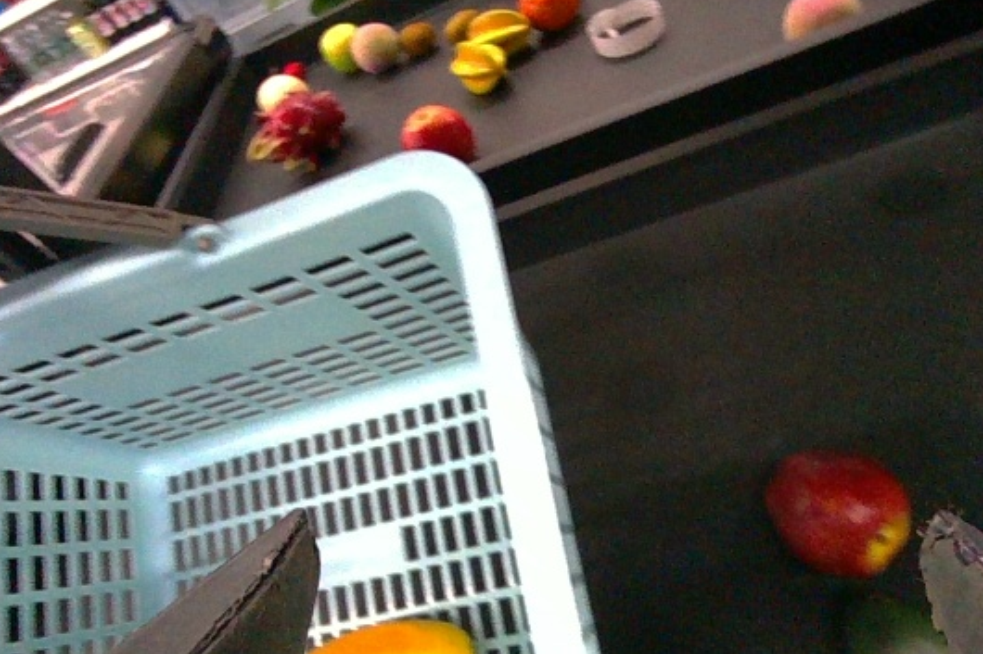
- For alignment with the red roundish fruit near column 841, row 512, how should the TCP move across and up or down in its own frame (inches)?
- 7.0 inches right / 9.4 inches down
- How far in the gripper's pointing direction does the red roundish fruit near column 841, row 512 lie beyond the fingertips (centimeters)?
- ~27.0 centimeters
